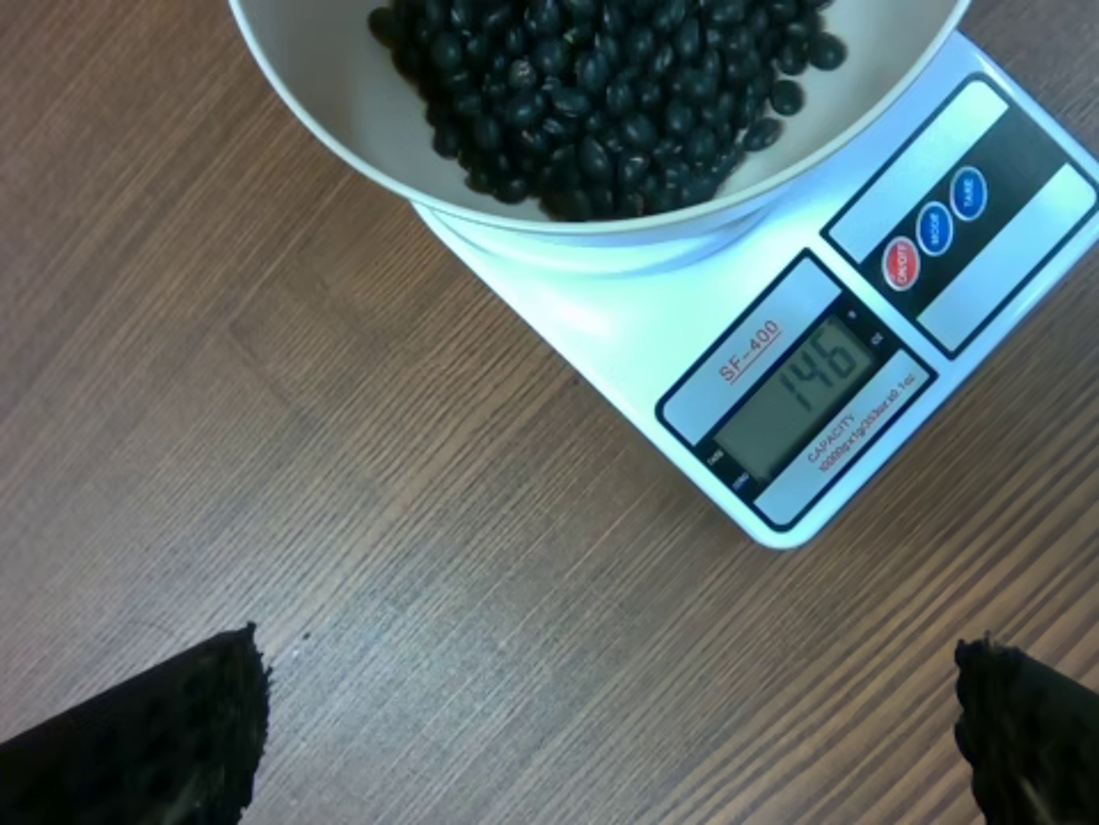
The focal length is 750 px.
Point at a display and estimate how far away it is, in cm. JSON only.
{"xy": [788, 411], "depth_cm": 22.3}
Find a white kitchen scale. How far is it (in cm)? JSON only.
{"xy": [777, 354], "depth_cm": 22.3}
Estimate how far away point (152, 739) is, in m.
0.074
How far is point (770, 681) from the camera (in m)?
0.239
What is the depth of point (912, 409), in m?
0.223
